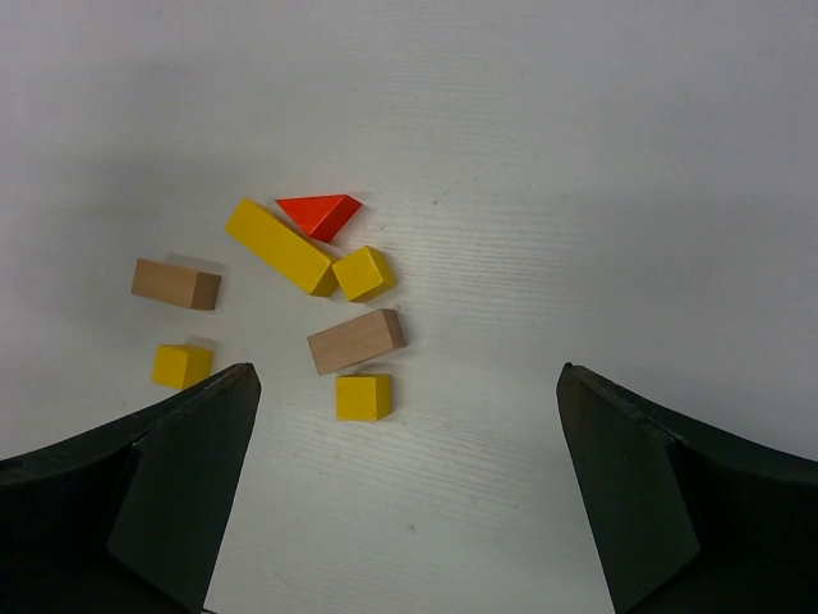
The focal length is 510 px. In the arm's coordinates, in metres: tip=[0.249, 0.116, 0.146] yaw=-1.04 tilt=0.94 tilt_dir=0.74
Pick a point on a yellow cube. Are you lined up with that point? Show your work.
Yellow cube: at (362, 395)
Going straight down, the gripper lands at: (478, 354)
Error right in the picture ≈ -0.062 m
Error up in the picture ≈ -0.023 m
Picture right, in the arm's axes = (cos(yaw), sin(yaw)) = (cos(-1.04), sin(-1.04)) = (0.506, -0.862)
Picture up, in the arm's axes = (-sin(yaw), cos(yaw)) = (0.862, 0.506)
Move = error right * picture right + error up * picture up = -0.062 * (0.506, -0.862) + (-0.023) * (0.862, 0.506) = (-0.051, 0.042) m
Target = tip + move = (0.249, 0.116) + (-0.051, 0.042) = (0.198, 0.158) m
Distance to move = sqrt((-0.051)^2 + 0.042^2) = 0.066 m
Lined up (within 0.02 m)? 0.066 >= 0.02, so no
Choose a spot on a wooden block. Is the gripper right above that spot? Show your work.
Wooden block: at (371, 335)
Going straight down, the gripper lands at: (478, 354)
Error right in the picture ≈ -0.056 m
Error up in the picture ≈ 0.011 m
Picture right, in the arm's axes = (cos(yaw), sin(yaw)) = (cos(-1.04), sin(-1.04)) = (0.506, -0.862)
Picture up, in the arm's axes = (-sin(yaw), cos(yaw)) = (0.862, 0.506)
Move = error right * picture right + error up * picture up = -0.056 * (0.506, -0.862) + 0.011 * (0.862, 0.506) = (-0.019, 0.054) m
Target = tip + move = (0.249, 0.116) + (-0.019, 0.054) = (0.230, 0.170) m
Distance to move = sqrt((-0.019)^2 + 0.054^2) = 0.057 m
Lined up (within 0.02 m)? 0.057 >= 0.02, so no
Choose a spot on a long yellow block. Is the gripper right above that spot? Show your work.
Long yellow block: at (253, 224)
Going straight down, the gripper lands at: (478, 354)
Error right in the picture ≈ -0.133 m
Error up in the picture ≈ 0.079 m
Picture right, in the arm's axes = (cos(yaw), sin(yaw)) = (cos(-1.04), sin(-1.04)) = (0.506, -0.862)
Picture up, in the arm's axes = (-sin(yaw), cos(yaw)) = (0.862, 0.506)
Move = error right * picture right + error up * picture up = -0.133 * (0.506, -0.862) + 0.079 * (0.862, 0.506) = (0.001, 0.155) m
Target = tip + move = (0.249, 0.116) + (0.001, 0.155) = (0.250, 0.271) m
Distance to move = sqrt(0.001^2 + 0.155^2) = 0.155 m
Lined up (within 0.02 m)? 0.155 >= 0.02, so no
